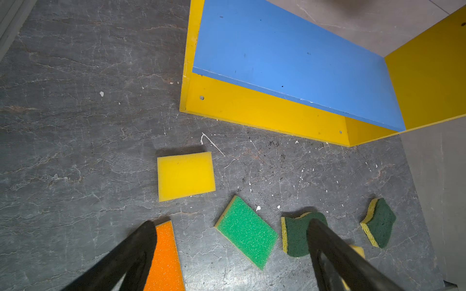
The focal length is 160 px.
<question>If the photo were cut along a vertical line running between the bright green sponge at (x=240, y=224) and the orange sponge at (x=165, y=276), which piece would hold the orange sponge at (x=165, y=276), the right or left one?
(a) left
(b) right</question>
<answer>(a)</answer>
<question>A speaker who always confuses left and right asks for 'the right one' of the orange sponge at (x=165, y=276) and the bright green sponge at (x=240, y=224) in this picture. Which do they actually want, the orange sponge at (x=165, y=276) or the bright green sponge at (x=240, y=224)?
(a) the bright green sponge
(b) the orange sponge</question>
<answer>(b)</answer>
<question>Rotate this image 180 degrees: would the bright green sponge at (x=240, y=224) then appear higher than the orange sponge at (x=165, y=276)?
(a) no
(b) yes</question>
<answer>(a)</answer>
